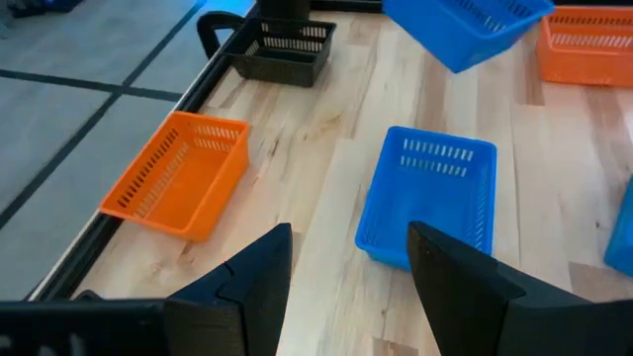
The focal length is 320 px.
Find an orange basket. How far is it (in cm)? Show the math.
Position in the image: (170, 193)
Opposite edges: (142, 149), (229, 198)
Size in the image = sqrt((229 - 142)**2 + (198 - 149)**2) = 100 px
Physical size ~ 11.8 cm
Depth = focal length * physical size / size in the image = 320 * 11.8 / 100 = 37.8 cm
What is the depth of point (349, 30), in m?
0.584
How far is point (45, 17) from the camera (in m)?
2.608
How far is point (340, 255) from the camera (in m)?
0.341
